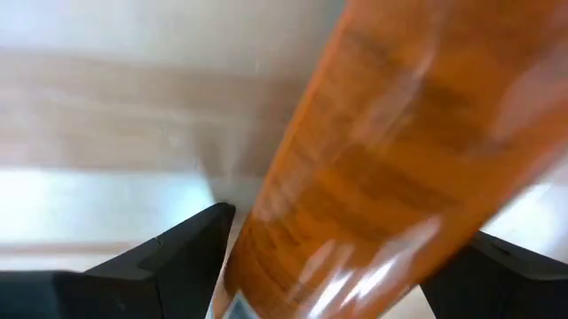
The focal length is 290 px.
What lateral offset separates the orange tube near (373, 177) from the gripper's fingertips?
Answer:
right: 0.4 inches
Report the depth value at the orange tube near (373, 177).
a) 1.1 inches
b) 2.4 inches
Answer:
b
